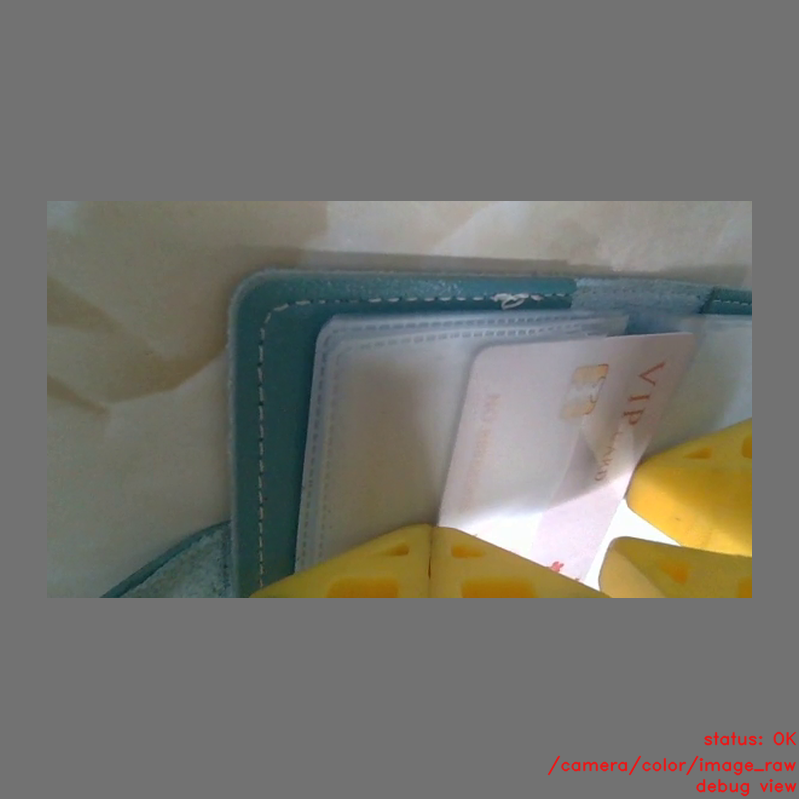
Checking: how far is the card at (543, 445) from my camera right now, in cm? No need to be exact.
It's roughly 9 cm from the lens.

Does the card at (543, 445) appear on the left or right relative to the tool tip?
Right, that's it.

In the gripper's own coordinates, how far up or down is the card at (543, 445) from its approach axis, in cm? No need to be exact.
Offset is 2 cm up.

